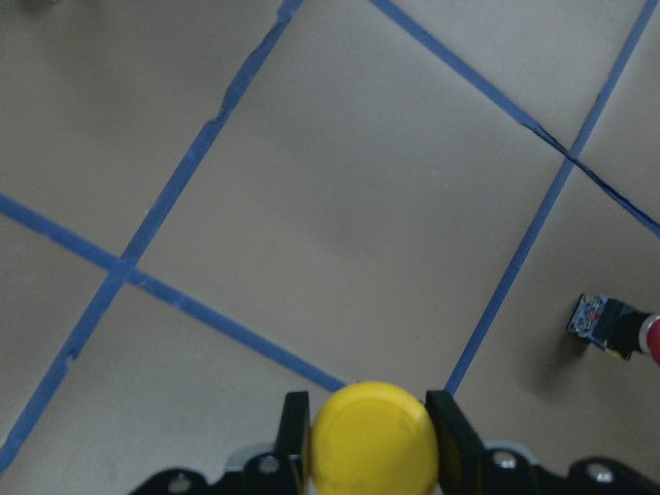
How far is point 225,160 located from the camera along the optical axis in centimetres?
30.1

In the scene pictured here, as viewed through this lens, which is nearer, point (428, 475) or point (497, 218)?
point (428, 475)

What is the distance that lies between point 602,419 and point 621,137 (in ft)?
0.752

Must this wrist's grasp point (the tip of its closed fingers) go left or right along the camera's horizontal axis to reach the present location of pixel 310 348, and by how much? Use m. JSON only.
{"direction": "left", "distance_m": 0.027}

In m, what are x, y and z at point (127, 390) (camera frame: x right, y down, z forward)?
(-0.125, 0.088, 0.286)

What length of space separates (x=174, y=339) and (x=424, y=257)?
0.174 metres

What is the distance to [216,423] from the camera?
0.301 metres

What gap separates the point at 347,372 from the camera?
319mm

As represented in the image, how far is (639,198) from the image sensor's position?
39.8 cm

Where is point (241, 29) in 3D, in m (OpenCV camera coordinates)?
(-0.061, -0.139, 0.309)

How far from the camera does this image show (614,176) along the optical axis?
1.280 ft

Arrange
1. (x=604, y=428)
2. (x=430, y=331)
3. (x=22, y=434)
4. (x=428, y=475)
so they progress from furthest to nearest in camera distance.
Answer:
(x=604, y=428)
(x=430, y=331)
(x=22, y=434)
(x=428, y=475)

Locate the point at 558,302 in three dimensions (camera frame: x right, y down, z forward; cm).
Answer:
(17.3, 4.5, 37.1)

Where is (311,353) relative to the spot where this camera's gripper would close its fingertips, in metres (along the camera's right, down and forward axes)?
(-0.027, 0.011, 0.153)

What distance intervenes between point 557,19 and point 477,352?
0.890 ft

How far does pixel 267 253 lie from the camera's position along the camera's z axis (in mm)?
305

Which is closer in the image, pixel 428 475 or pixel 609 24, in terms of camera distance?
pixel 428 475

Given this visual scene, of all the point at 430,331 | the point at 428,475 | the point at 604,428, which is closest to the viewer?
the point at 428,475

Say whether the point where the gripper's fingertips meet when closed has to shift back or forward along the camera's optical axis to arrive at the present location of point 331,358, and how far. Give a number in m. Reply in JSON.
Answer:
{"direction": "forward", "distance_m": 0.156}

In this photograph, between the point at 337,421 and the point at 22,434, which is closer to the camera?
the point at 337,421

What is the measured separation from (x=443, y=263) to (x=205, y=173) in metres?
0.174

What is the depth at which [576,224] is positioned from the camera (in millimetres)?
377

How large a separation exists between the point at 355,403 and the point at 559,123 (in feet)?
1.050

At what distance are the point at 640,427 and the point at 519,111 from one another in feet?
0.905

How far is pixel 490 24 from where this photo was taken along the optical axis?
1.188ft

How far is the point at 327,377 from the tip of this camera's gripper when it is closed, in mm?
161

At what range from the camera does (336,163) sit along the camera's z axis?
1.057ft
